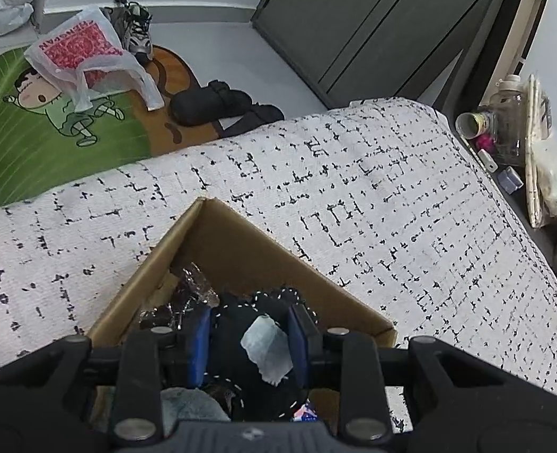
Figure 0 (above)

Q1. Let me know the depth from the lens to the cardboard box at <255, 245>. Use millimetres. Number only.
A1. 249

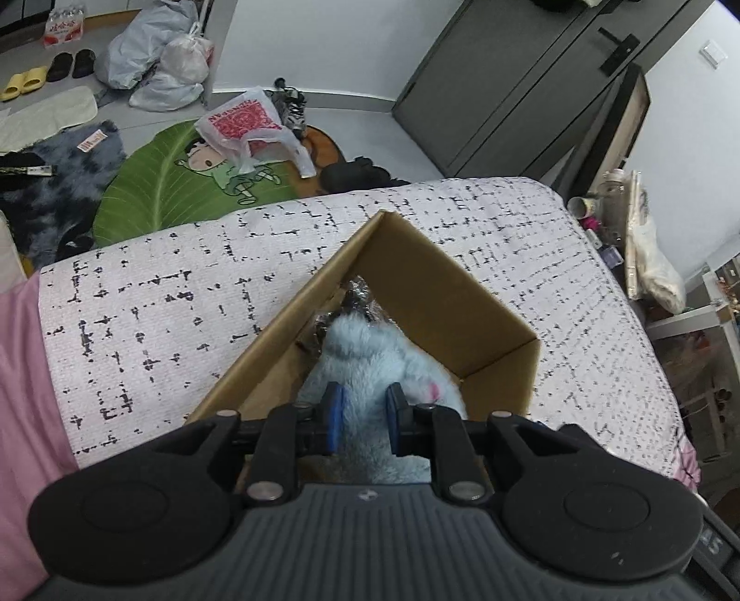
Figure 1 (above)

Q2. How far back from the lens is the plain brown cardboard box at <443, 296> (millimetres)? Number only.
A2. 258

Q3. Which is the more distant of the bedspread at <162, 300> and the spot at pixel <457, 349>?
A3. spot at pixel <457, 349>

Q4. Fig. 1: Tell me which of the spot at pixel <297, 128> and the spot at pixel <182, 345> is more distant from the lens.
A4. spot at pixel <297, 128>

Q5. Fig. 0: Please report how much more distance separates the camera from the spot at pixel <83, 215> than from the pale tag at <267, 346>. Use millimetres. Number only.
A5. 144

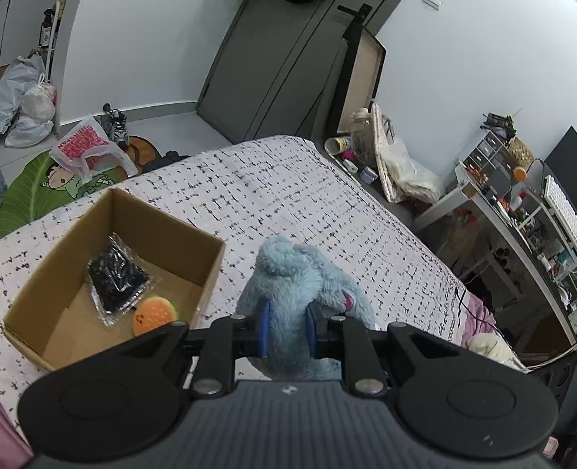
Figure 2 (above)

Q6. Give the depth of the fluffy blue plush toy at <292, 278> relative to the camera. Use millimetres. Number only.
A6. 151

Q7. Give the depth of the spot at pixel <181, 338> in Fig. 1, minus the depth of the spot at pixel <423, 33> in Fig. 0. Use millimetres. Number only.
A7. -916

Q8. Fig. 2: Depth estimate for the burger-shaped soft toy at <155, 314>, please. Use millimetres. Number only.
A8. 257

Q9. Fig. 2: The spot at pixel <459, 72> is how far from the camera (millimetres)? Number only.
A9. 839

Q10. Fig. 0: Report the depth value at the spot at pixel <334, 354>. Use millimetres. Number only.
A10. 103

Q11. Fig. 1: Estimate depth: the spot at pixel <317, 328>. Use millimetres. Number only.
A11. 244

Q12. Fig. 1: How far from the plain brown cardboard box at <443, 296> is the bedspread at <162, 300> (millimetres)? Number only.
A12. 210

